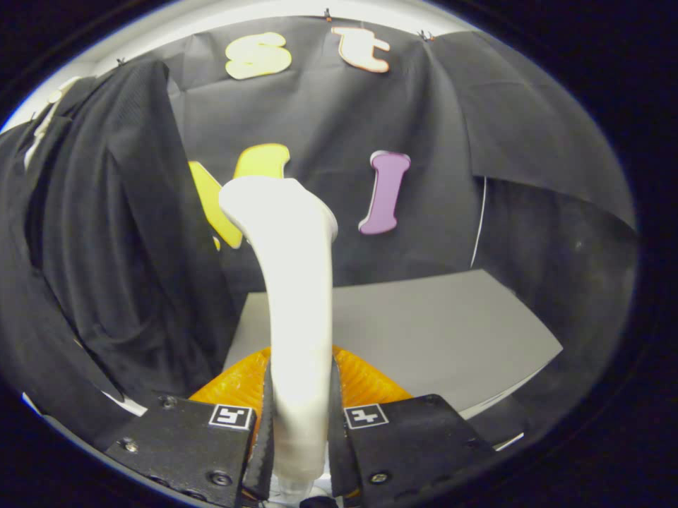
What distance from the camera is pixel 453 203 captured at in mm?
699

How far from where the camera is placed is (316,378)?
9.8 centimetres

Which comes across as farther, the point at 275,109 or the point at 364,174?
the point at 364,174

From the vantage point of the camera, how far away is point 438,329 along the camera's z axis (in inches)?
11.87

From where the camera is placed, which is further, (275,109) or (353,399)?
(275,109)

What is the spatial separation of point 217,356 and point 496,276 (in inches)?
32.01

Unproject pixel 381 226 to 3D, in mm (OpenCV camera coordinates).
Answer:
(141, -103, 730)

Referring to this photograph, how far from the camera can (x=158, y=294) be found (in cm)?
16.1

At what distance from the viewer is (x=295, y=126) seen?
0.519 metres

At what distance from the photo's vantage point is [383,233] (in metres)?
0.744

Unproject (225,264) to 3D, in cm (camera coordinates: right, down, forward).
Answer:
(-34.3, 3.5, 63.2)

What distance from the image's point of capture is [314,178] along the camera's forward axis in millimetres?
601

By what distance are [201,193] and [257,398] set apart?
2.065 feet

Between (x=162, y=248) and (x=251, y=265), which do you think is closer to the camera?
(x=162, y=248)

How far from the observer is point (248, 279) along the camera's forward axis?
0.667 m

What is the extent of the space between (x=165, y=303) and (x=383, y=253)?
697 millimetres

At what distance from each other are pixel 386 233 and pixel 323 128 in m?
0.424
